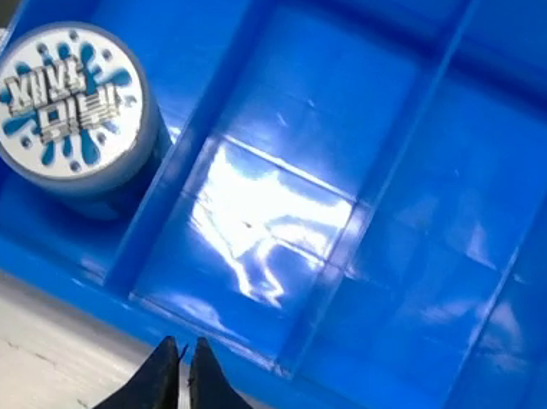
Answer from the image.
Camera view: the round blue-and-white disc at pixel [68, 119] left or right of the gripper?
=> left
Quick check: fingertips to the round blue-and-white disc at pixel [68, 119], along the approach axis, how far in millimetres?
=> 99 millimetres
